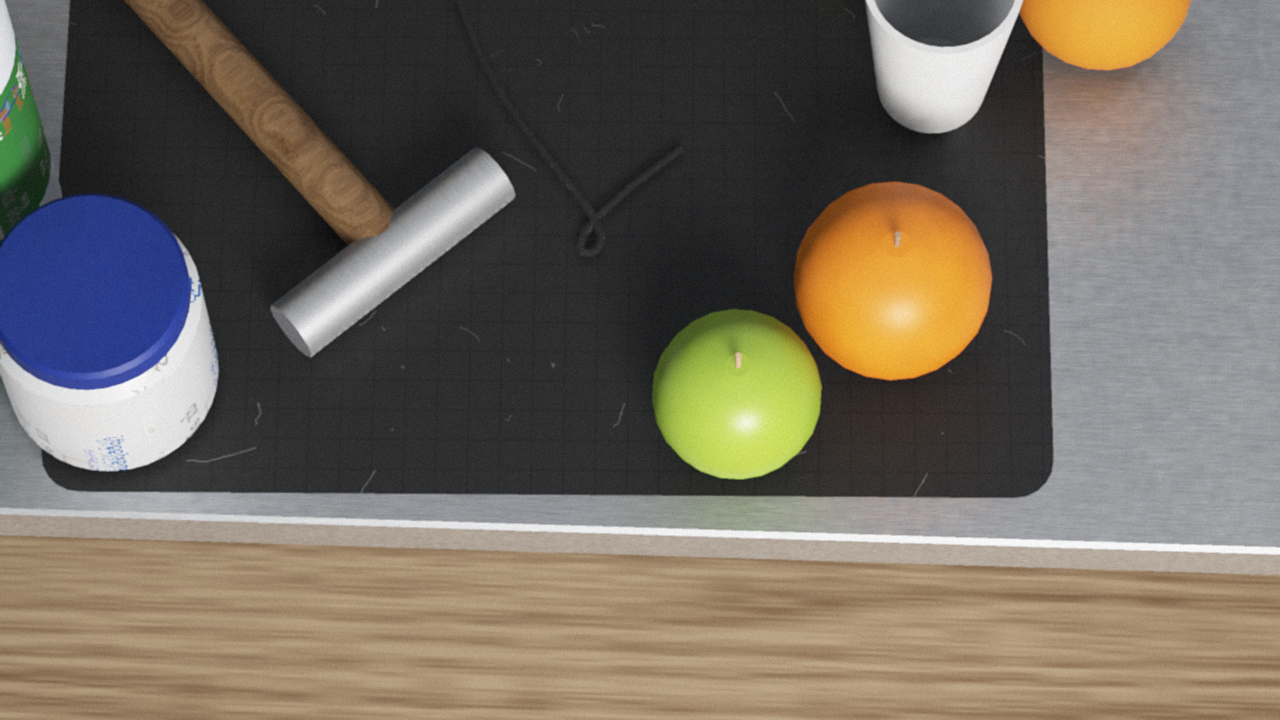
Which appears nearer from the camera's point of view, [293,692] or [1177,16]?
[1177,16]

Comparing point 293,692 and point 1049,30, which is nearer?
point 1049,30

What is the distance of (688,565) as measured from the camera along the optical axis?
2.53m

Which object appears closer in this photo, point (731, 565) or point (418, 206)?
point (418, 206)

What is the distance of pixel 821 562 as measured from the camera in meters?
2.53

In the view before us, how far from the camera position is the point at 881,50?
73.27 inches

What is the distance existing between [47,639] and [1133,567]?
838 mm

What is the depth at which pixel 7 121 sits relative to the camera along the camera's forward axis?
1.79 m

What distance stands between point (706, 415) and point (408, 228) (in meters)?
0.16

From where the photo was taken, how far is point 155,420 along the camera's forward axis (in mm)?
1825

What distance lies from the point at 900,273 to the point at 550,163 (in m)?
0.18

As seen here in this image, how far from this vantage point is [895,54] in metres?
1.85

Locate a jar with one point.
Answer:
(103, 333)

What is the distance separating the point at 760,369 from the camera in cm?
181.4

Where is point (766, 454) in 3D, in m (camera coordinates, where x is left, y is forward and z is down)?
(-0.051, 1.822, 0.038)

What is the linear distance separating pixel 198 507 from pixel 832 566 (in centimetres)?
73.2

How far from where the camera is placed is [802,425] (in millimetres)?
1825

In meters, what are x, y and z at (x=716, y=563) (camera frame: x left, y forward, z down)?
(-0.043, 2.532, 0.114)
